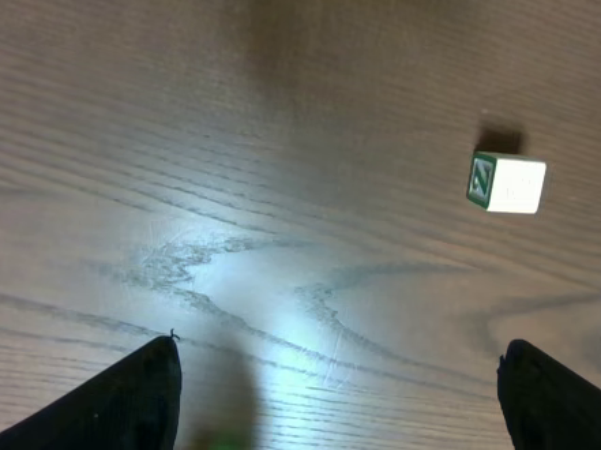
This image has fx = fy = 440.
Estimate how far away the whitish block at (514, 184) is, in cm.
23.8
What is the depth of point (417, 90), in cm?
25.3
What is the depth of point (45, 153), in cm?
22.9
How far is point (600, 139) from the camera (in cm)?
27.9
